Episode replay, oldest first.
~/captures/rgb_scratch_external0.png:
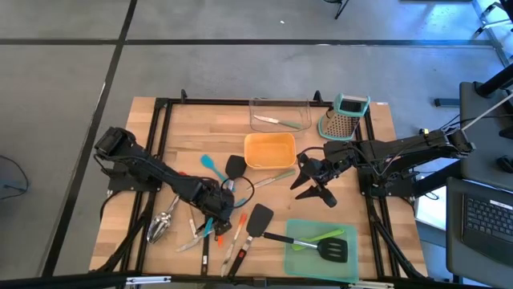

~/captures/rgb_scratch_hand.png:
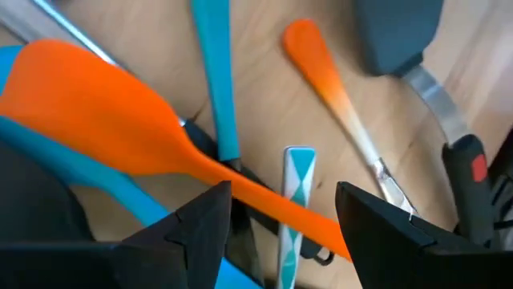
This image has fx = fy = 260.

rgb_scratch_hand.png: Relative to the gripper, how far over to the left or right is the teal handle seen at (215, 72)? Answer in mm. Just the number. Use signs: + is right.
-33
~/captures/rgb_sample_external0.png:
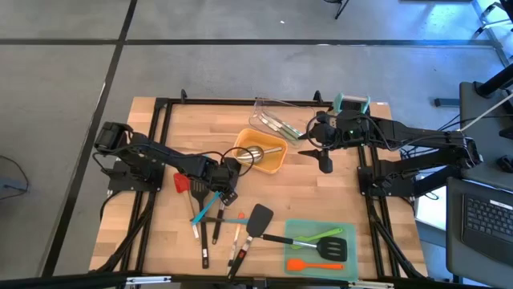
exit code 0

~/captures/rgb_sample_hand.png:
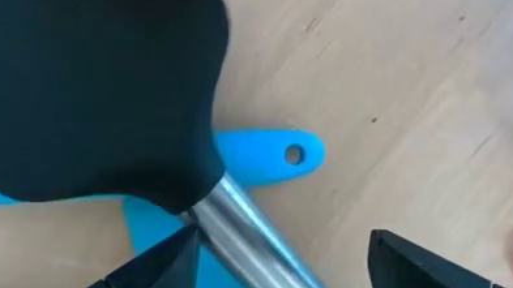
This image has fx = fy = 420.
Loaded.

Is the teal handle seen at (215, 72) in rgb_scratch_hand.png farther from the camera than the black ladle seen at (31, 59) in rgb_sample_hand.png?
yes
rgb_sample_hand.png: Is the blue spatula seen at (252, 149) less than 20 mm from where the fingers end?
no
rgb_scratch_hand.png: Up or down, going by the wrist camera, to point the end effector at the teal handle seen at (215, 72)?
up
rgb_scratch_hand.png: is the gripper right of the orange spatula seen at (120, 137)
yes
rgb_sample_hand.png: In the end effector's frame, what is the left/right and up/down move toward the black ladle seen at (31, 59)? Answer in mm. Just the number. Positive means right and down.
[-62, -47]
